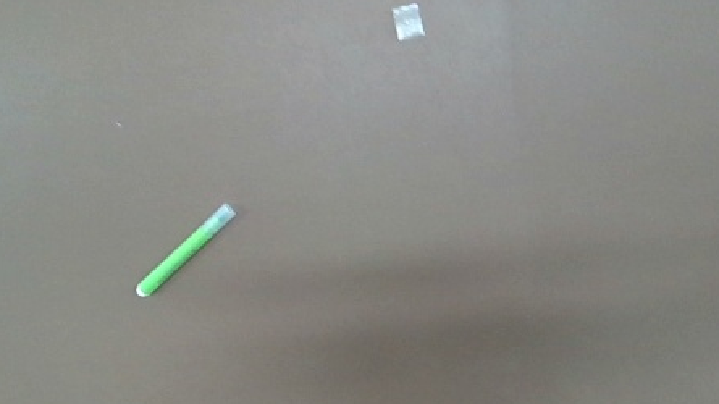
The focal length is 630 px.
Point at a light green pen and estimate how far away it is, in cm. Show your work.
Pixel: (227, 212)
Endpoints: (138, 295), (231, 208)
Size in pixels = √((231 - 138)² + (295 - 208)²) = 127 px
Physical size ≈ 13.4 cm
Distance from the camera = focal length × physical size / size in pixels = 630 × 13.4 / 127 = 66.5 cm
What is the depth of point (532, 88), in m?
0.585
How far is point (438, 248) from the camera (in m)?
0.612
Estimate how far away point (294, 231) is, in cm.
62.4
